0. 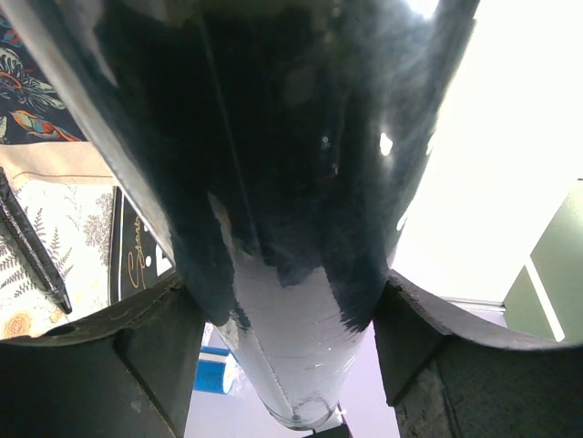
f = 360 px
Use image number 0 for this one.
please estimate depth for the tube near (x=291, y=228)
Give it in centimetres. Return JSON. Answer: {"value_cm": 7.5}
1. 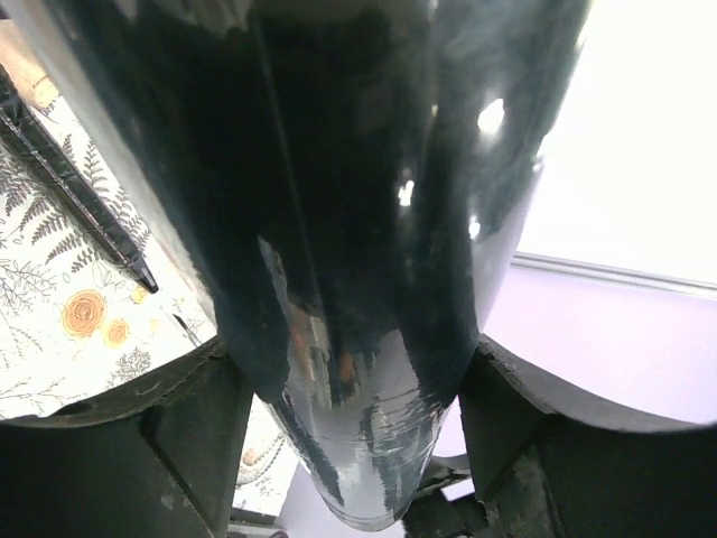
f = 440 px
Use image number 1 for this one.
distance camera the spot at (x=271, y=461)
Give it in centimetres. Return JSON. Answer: {"value_cm": 74.3}
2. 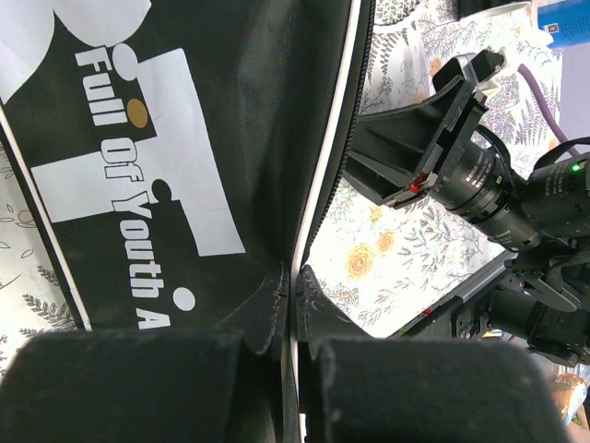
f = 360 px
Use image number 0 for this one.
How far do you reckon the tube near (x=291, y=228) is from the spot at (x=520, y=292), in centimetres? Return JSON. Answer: {"value_cm": 348.2}
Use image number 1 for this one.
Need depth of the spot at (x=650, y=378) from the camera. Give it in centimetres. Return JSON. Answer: {"value_cm": 91.4}
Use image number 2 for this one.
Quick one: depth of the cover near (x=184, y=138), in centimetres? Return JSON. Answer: {"value_cm": 15.8}
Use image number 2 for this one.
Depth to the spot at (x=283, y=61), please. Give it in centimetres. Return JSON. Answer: {"value_cm": 13.5}
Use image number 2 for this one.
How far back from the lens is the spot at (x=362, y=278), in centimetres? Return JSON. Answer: {"value_cm": 37.3}
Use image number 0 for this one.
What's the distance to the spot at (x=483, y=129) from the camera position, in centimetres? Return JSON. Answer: {"value_cm": 84.4}
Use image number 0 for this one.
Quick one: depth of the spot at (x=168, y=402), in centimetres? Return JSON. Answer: {"value_cm": 10.4}
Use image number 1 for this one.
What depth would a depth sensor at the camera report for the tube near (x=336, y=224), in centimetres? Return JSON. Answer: {"value_cm": 6.5}
